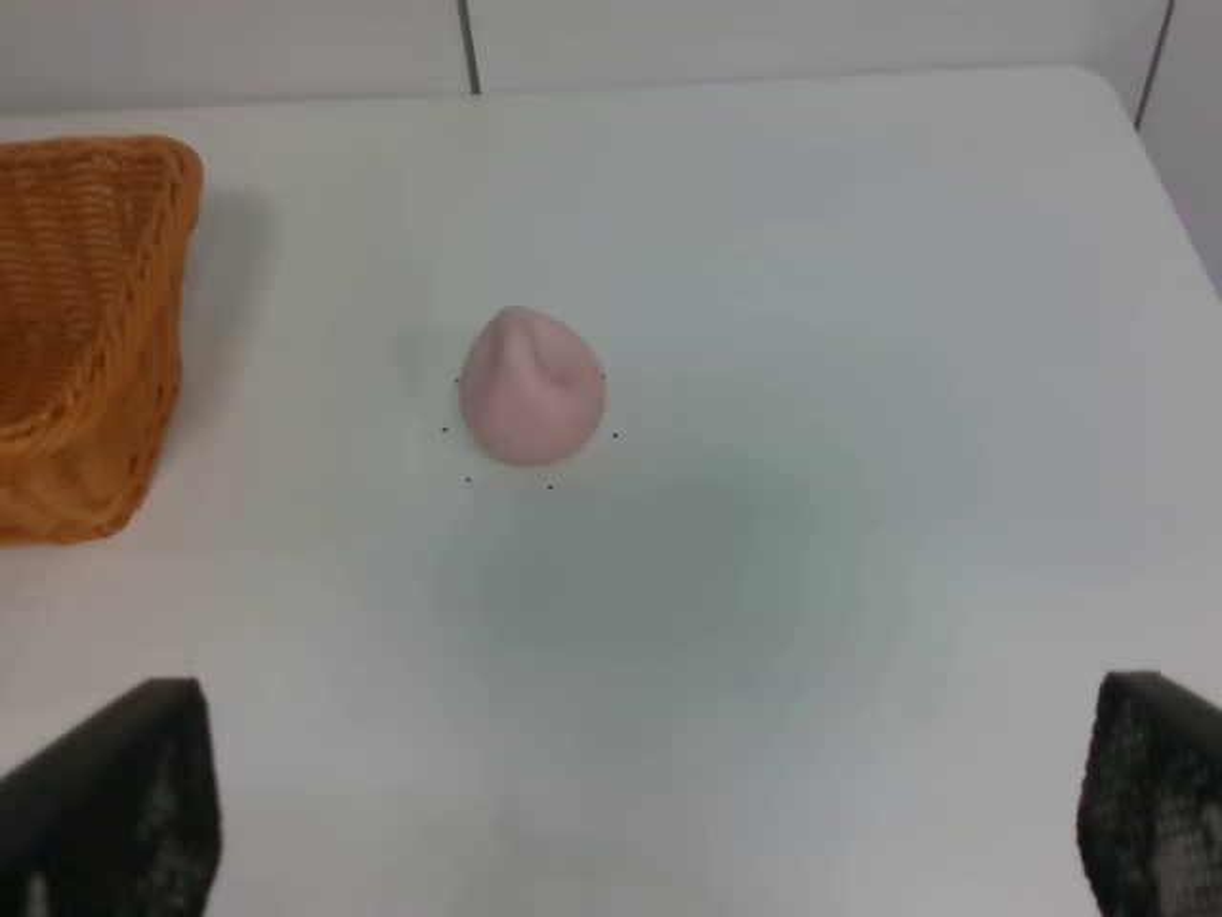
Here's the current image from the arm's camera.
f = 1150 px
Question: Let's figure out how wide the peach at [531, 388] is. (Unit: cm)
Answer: Around 6.5 centimetres.

